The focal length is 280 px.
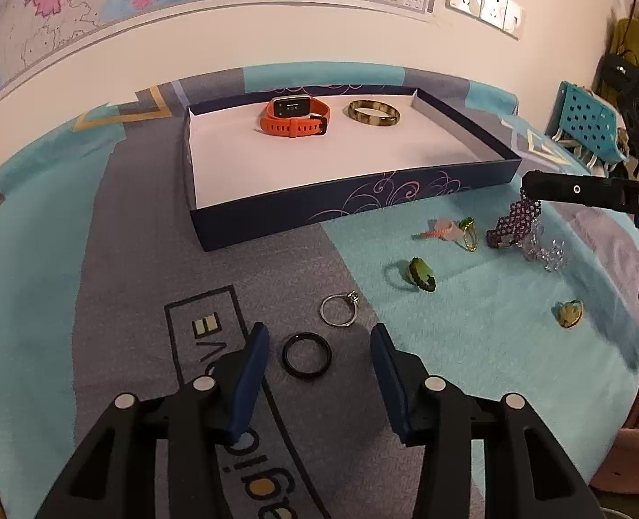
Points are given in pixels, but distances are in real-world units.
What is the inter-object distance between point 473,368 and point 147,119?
41.2cm

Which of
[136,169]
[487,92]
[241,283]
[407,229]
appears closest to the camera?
[241,283]

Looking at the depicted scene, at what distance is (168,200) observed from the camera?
18.2 cm

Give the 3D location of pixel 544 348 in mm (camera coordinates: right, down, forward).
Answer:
(140, 55, 124)

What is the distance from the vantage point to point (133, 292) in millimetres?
133

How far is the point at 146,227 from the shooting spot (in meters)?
0.164

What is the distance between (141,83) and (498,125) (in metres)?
0.536

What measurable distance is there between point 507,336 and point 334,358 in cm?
10.2

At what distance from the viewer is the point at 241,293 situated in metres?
0.140

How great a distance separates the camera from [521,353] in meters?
0.123

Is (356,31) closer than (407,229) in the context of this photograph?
No

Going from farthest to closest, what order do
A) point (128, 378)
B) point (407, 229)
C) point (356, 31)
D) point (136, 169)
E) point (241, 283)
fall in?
point (356, 31) → point (136, 169) → point (407, 229) → point (241, 283) → point (128, 378)

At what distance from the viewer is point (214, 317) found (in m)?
0.130

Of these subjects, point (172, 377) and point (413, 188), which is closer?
point (172, 377)

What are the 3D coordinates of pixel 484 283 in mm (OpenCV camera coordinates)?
(104, 15, 153)

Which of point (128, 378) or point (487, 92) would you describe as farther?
point (487, 92)

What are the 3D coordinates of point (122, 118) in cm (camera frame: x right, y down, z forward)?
(-25.1, -18.0, 25.6)

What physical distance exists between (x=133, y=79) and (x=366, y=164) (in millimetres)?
317

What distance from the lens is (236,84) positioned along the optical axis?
0.294 metres

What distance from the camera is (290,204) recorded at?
0.154 m

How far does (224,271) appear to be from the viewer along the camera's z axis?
0.483ft

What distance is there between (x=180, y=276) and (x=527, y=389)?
0.674ft

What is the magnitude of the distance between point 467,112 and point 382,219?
343 mm
